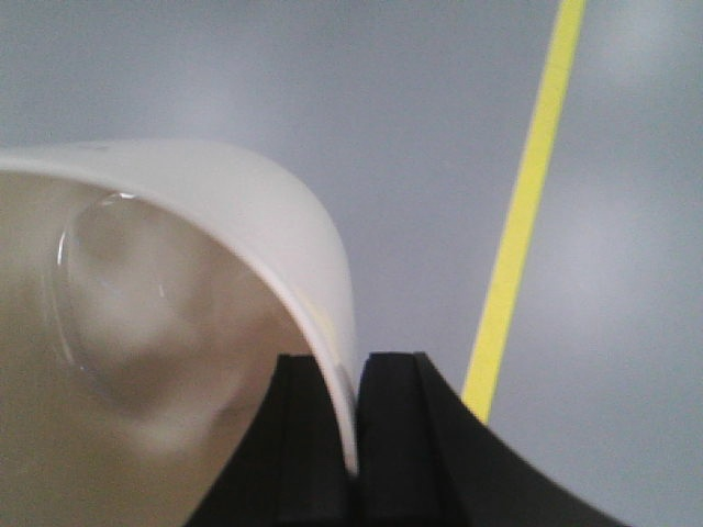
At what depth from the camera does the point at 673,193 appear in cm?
121.0

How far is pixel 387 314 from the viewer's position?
1.13 meters

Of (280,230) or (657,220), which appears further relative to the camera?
(657,220)

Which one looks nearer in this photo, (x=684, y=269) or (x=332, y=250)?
(x=332, y=250)

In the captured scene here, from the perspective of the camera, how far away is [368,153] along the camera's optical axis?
1.29m

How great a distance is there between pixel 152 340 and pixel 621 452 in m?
1.05

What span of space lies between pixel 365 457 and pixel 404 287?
107.2 centimetres

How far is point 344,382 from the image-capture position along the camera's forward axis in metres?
0.09

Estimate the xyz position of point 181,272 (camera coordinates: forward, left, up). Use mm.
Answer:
(184, 57, -9)

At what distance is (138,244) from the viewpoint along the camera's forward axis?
17.8cm

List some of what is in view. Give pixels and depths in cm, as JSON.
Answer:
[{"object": "floor", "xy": [441, 109], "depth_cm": 132.6}]

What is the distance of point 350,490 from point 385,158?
1.23 meters

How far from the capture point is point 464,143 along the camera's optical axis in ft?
4.21

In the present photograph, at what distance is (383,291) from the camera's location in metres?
1.15

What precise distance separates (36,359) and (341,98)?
4.103 feet

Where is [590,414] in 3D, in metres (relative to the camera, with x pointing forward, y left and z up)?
(1.033, -0.451, -0.319)

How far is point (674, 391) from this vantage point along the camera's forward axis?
3.421ft

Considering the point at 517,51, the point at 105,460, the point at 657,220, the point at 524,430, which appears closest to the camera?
the point at 105,460
